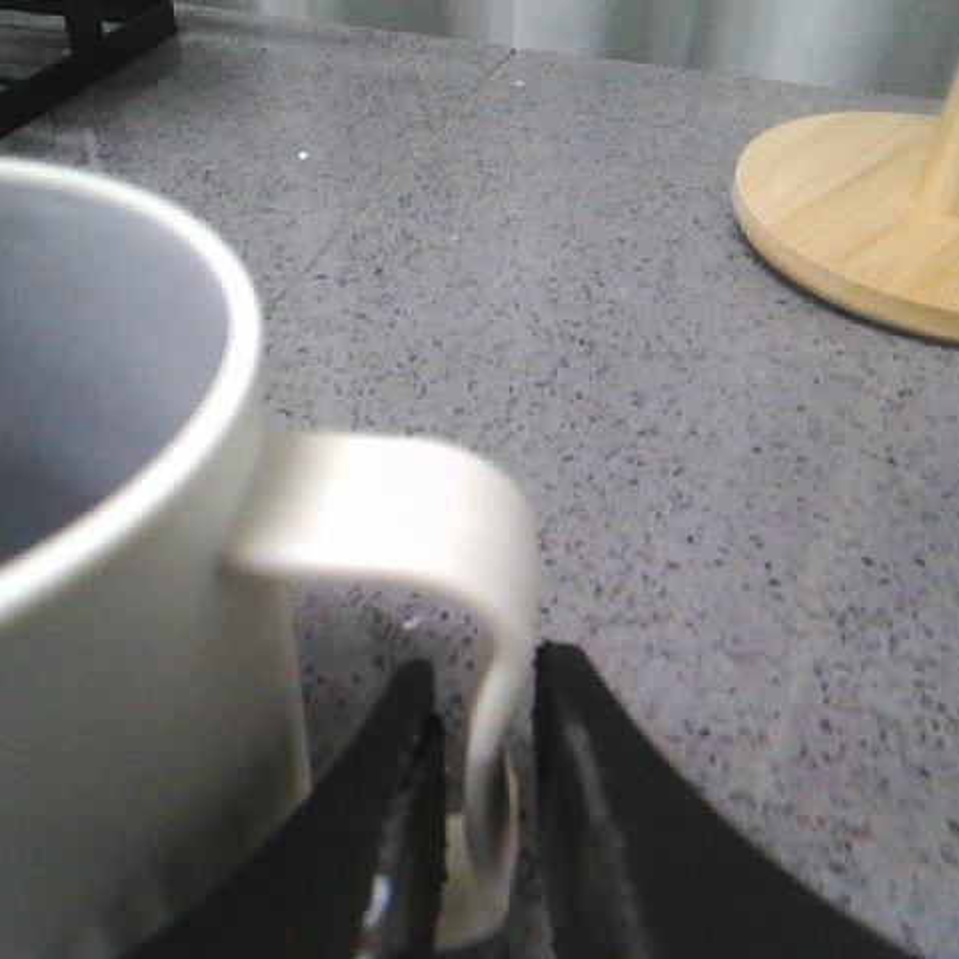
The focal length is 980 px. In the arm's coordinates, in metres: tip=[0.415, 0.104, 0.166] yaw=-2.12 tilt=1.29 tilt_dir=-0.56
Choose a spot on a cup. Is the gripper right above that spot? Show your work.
Cup: at (62, 300)
Going straight down, the gripper lands at: (497, 726)
Error right in the image ≈ -0.051 m
Error up in the image ≈ 0.028 m
Image right, in the arm's axes = (cos(yaw), sin(yaw)) = (cos(-2.12), sin(-2.12)) = (-0.522, -0.853)
Image up, in the arm's axes = (-sin(yaw), cos(yaw)) = (0.853, -0.522)
Move = error right × image right + error up × image up = -0.051 × (-0.522, -0.853) + 0.028 × (0.853, -0.522) = (0.051, 0.029) m
Target = tip + move = (0.415, 0.104) + (0.051, 0.029) = (0.466, 0.133) m
Length of the move = √(0.051² + 0.029²) = 0.059 m
Lined up (within 0.02 m)? 0.059 ≥ 0.02, so no
